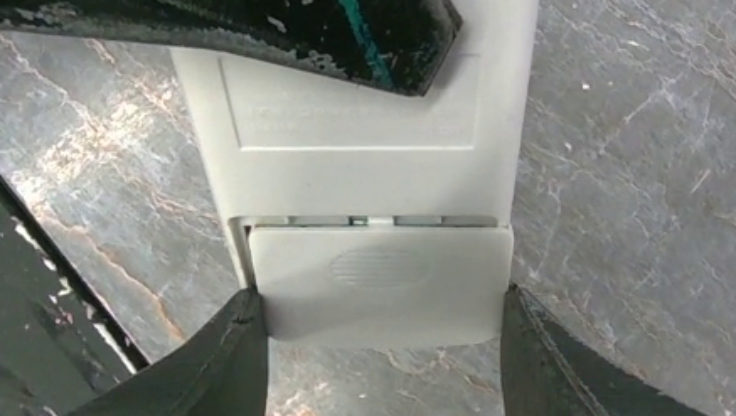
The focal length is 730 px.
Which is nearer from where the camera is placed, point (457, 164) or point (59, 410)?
point (457, 164)

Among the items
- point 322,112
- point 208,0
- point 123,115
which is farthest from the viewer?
point 123,115

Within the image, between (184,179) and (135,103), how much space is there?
1.43 inches

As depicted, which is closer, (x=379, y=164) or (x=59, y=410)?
(x=379, y=164)

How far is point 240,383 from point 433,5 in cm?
6.0

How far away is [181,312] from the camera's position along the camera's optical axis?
1.009 feet

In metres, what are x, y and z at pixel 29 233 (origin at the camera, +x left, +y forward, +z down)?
(0.139, 0.303, 0.011)

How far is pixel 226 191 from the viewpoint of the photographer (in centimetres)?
12.4

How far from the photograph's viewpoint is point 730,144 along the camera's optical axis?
0.31 m

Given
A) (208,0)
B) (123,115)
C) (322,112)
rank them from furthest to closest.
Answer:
(123,115), (322,112), (208,0)

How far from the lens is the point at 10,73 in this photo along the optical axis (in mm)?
299

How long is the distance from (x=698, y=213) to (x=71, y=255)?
10.52 inches

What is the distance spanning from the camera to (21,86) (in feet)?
0.98

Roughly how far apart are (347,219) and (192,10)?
4.9 centimetres

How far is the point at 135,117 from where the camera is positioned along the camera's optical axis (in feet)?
0.99

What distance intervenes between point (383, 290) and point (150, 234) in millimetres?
192

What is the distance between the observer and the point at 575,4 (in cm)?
30.4

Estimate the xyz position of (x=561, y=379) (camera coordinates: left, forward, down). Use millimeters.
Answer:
(-25, 93, 22)

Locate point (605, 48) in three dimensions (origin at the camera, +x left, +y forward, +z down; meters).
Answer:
(-0.101, 0.306, -0.068)

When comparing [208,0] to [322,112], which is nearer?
[208,0]

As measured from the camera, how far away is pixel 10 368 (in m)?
0.30

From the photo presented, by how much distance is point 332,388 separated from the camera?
0.31 m

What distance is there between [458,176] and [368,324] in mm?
40
